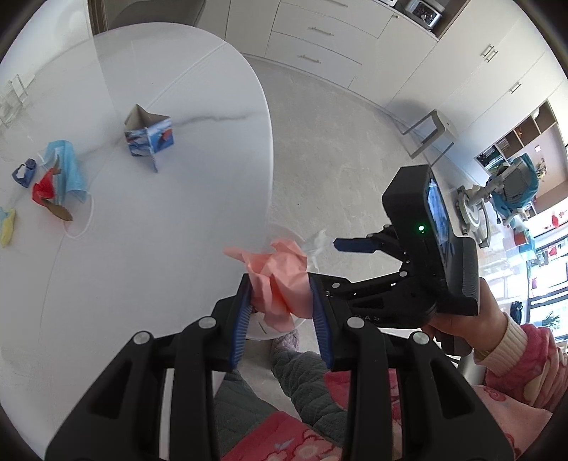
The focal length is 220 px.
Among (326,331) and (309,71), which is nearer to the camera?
(326,331)

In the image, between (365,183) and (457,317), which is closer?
(457,317)

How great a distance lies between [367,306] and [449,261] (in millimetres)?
70

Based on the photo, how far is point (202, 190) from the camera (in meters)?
0.228

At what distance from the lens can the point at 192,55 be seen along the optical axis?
0.311m

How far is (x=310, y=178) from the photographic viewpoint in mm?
1196

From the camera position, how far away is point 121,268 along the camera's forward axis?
179 millimetres

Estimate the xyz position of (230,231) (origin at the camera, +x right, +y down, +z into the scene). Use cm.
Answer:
(-5.4, 0.1, 22.3)

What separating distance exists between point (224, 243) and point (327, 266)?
2.937 ft

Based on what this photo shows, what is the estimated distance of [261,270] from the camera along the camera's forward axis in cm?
11.5

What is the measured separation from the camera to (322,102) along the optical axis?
1.474m

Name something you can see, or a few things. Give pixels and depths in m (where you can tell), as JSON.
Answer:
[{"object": "blue face mask", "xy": [69, 170]}, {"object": "crumpled pink paper", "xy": [280, 280], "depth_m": 0.106}, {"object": "printed tissue box", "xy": [149, 137], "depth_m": 0.196}, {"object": "yellow scrap", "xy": [7, 227]}]

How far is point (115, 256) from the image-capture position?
18.0cm

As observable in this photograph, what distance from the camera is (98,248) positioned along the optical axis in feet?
0.578

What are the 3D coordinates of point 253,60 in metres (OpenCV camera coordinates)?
(-0.258, -1.543, 1.508)

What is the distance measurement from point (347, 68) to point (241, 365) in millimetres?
2183

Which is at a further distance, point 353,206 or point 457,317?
point 353,206

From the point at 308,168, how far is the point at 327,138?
33.0 cm
